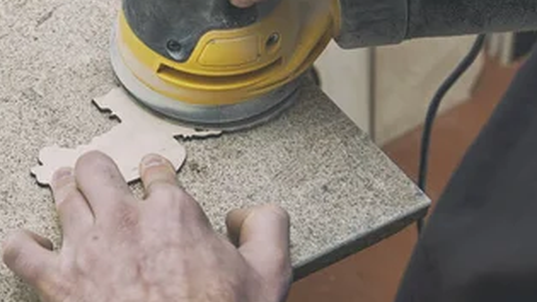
What's the range from the camera to the orbital sander at [312, 0]?
Roughly 93.3 cm from the viewpoint.
From the camera, how far is the cut plywood scrap at [125, 139]?
Looks like 92.4 cm.
